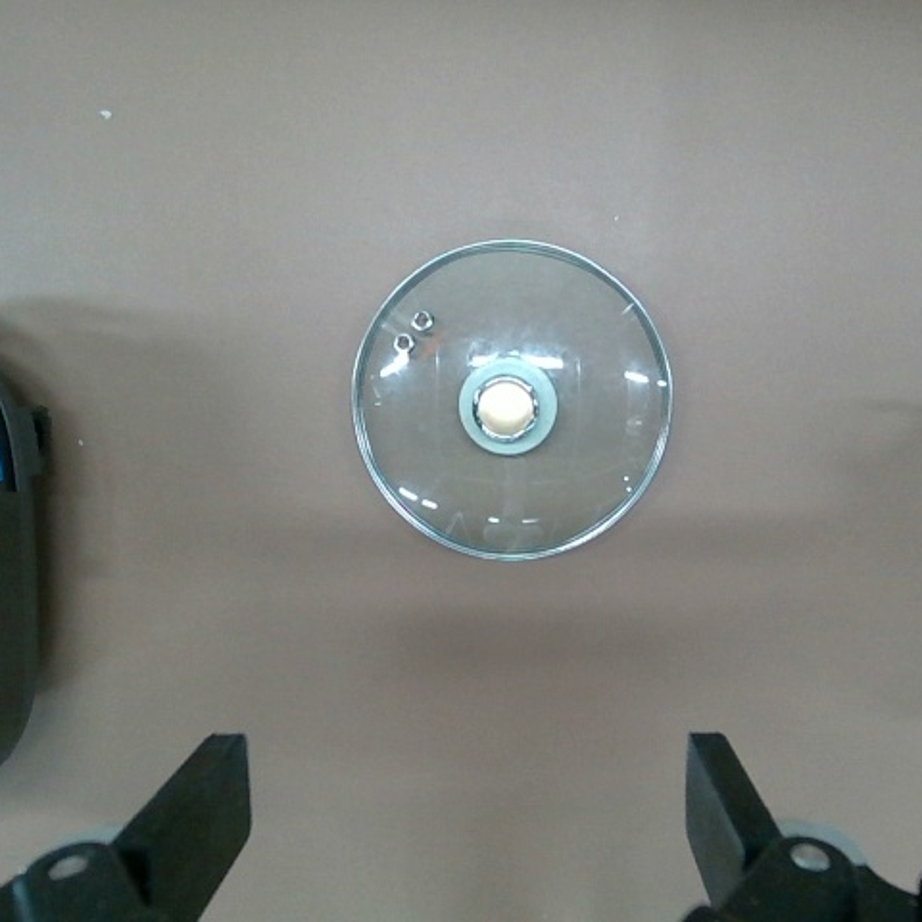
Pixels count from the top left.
fingertips to the lid located at (513, 383) under 90 cm? yes
